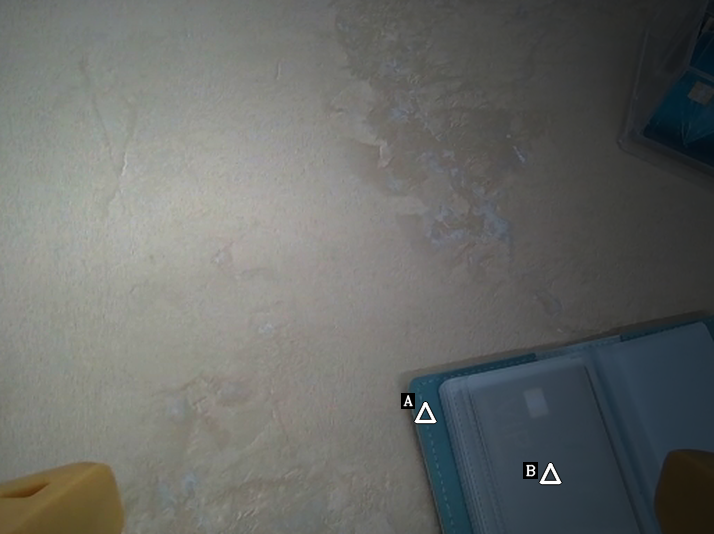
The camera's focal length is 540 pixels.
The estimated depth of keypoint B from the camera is 20.7 centimetres.
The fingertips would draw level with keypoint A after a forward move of 10.1 centimetres.
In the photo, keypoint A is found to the right of the gripper.
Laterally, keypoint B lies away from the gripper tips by 6.5 centimetres right.
